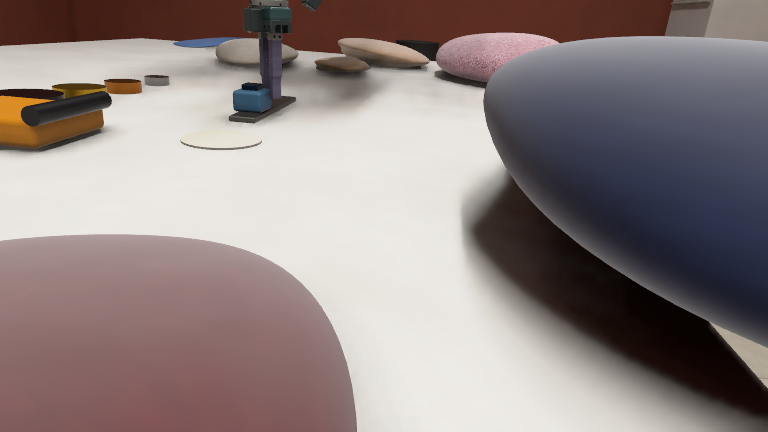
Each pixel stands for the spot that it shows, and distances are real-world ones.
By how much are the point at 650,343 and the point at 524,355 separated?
86mm

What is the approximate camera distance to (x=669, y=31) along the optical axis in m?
4.11

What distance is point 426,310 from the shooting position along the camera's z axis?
13.55 inches

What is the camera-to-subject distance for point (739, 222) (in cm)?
22.6

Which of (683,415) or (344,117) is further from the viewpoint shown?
(344,117)

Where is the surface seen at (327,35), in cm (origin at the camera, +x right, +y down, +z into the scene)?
(-55.5, -177.4, 515.8)

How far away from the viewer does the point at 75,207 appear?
47.0 cm

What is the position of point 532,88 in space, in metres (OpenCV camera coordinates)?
(0.099, -0.085, 0.349)

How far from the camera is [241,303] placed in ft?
0.73

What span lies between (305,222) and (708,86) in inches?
12.60

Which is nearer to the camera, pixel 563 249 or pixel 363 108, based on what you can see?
pixel 563 249

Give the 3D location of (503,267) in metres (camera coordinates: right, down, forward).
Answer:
(0.094, 0.041, 0.413)

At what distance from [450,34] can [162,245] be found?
5.11 metres

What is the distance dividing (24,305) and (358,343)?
6.61 inches

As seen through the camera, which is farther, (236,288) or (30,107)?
(30,107)

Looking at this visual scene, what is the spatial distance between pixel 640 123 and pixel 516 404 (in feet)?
0.53

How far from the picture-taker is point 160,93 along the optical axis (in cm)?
108.3

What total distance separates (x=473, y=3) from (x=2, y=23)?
4.17 m

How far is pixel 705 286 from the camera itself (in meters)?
0.23

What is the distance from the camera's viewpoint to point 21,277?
0.21m

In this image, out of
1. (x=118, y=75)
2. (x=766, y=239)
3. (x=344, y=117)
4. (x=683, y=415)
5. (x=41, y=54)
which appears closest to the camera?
(x=766, y=239)

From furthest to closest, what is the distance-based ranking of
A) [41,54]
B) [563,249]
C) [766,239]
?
[41,54] > [563,249] > [766,239]

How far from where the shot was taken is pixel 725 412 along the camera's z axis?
0.884 ft
